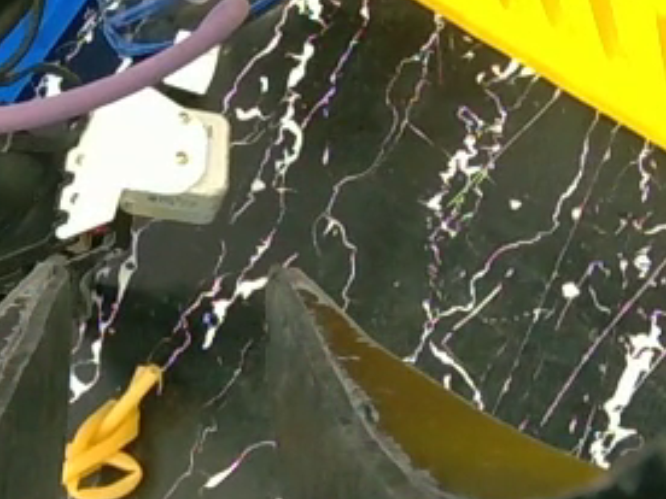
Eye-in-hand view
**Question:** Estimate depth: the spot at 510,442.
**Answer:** 8.6 centimeters

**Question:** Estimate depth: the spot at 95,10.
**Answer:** 62.1 centimeters

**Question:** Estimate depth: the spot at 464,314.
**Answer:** 42.7 centimeters

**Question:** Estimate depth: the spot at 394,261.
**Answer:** 45.1 centimeters

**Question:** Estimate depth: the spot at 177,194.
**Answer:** 36.5 centimeters

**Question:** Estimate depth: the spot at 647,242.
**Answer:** 41.2 centimeters

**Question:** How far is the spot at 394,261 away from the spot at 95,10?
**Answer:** 30.5 centimeters

